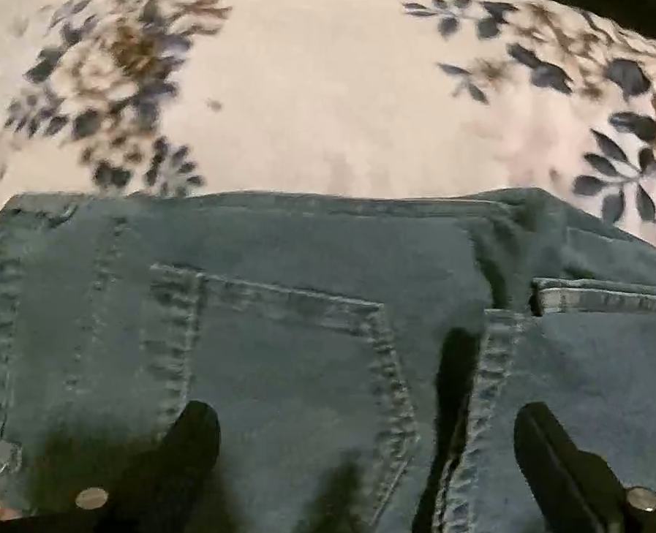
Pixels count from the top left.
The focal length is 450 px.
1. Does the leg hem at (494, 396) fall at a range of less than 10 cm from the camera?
No.
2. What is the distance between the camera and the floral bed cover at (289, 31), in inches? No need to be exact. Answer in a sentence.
Relative to the camera, the floral bed cover at (289, 31) sits at a depth of 11 in.
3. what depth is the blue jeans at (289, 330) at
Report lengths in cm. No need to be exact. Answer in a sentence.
The estimated depth of the blue jeans at (289, 330) from the camera is 19 cm.
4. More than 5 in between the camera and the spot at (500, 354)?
Yes.
